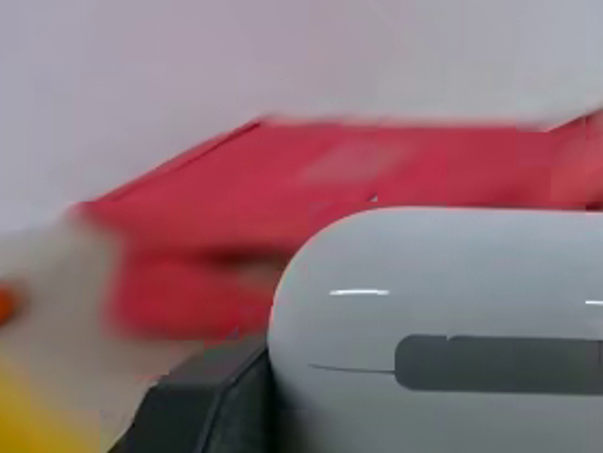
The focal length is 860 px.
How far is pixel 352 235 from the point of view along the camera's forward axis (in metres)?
0.09

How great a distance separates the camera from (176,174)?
48.8 centimetres

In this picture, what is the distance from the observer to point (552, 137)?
47.2 centimetres

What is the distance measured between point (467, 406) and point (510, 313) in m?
0.01

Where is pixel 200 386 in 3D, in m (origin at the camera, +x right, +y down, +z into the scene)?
(-0.009, 0.015, 0.080)

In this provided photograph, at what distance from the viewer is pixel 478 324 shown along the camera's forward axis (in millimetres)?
83

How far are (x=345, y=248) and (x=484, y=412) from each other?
0.073ft

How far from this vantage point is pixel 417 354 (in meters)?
0.08

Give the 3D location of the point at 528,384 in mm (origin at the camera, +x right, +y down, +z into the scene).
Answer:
(22, 16, 82)

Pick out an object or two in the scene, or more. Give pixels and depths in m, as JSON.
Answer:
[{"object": "closed white case", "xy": [519, 402], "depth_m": 0.082}]

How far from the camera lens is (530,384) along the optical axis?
0.08 m

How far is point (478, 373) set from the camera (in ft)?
0.27

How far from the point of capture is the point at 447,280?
0.279 ft
